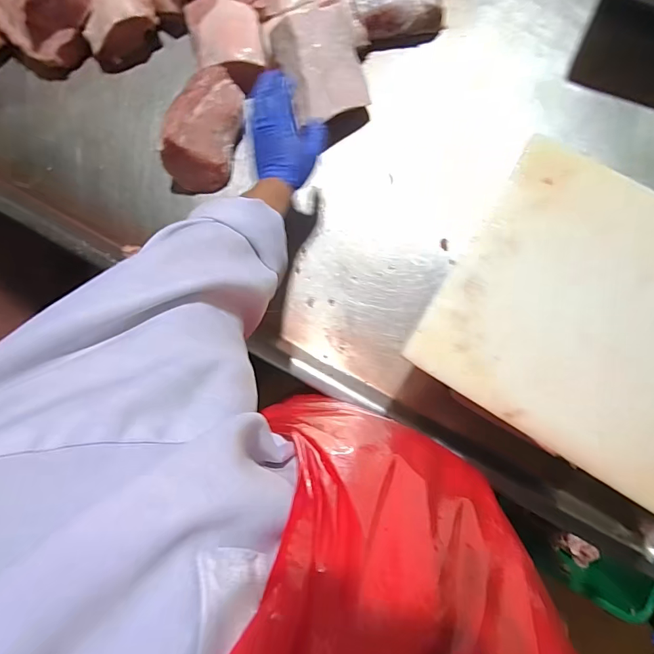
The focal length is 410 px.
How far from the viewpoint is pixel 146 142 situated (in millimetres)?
721

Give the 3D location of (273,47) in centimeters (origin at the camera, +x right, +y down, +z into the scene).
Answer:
(-8.3, -43.5, 62.6)

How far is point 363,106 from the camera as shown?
67.1 cm

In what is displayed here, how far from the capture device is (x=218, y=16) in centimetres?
65.7

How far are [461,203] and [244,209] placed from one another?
379 mm

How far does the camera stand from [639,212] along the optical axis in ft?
1.463

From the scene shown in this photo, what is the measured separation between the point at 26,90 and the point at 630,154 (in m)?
1.057

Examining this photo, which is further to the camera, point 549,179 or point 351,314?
point 351,314

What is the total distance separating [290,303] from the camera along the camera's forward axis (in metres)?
0.669

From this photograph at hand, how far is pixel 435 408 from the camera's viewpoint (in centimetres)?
62.7

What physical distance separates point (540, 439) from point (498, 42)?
2.083 feet

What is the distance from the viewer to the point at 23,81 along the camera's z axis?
30.04 inches

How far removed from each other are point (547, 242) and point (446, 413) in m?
0.286

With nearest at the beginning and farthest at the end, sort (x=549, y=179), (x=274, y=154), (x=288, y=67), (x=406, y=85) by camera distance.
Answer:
(x=549, y=179)
(x=274, y=154)
(x=288, y=67)
(x=406, y=85)

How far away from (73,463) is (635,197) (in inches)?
21.89

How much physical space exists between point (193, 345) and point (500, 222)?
0.379 meters

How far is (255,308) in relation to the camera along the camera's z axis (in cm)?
39.6

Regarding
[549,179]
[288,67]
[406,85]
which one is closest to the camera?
[549,179]

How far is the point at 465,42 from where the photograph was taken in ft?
2.200

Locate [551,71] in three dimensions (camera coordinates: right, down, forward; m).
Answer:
(0.359, -0.408, 0.639)

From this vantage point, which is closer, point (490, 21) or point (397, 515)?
point (397, 515)

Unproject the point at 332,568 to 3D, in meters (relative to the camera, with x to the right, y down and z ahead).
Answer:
(0.003, 0.104, 0.180)

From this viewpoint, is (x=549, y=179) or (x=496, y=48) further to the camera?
(x=496, y=48)
